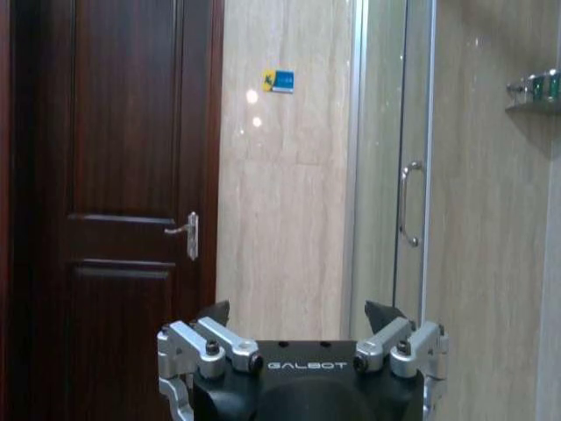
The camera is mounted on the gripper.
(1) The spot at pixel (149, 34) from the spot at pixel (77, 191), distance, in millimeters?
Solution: Looks like 573 mm.
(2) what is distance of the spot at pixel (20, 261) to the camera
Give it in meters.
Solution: Looks like 1.077 m.
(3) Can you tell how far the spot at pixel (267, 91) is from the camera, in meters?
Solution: The spot at pixel (267, 91) sits about 1.127 m away.
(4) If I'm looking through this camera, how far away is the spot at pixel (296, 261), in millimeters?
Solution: The camera is 1142 mm from the spot at pixel (296, 261).
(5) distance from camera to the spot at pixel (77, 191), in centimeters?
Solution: 115.6 cm.
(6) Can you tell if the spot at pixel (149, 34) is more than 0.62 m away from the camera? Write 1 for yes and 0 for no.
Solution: 1
